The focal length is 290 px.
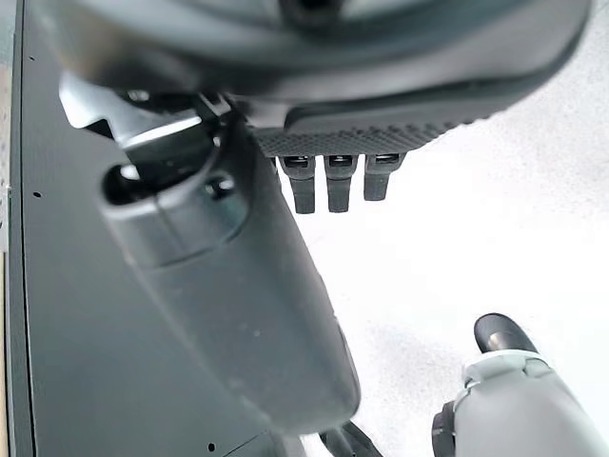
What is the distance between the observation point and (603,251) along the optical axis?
398 millimetres

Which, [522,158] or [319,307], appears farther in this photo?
[522,158]

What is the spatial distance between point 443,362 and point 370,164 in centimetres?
46.1

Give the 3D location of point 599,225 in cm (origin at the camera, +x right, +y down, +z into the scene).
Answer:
(42.6, -1.6, 40.5)

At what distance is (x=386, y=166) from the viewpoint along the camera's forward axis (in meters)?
0.13

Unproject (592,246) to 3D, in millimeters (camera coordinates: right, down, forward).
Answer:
(416, 14, 406)

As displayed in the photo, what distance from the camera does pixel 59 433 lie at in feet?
1.03

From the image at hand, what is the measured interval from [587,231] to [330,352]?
1.734 ft

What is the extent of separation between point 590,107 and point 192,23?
62.0 cm

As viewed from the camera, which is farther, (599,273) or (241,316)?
(599,273)

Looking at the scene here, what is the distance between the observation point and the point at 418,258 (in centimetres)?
51.6

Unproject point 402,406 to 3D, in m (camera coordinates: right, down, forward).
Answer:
(0.173, 0.293, 0.494)

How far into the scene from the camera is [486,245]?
18.47 inches

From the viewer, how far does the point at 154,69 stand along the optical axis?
4.5 centimetres

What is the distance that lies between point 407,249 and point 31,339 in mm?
565

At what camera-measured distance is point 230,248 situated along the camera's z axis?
0.05 metres

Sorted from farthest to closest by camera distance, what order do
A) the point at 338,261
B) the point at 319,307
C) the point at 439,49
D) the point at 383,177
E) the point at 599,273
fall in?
1. the point at 338,261
2. the point at 599,273
3. the point at 383,177
4. the point at 319,307
5. the point at 439,49

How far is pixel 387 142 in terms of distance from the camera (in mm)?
76

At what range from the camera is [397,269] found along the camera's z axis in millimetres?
530

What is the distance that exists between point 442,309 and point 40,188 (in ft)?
2.36

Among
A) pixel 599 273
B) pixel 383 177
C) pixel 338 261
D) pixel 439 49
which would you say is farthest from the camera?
pixel 338 261

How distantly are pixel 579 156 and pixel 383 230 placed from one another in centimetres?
30.8

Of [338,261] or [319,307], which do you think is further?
[338,261]
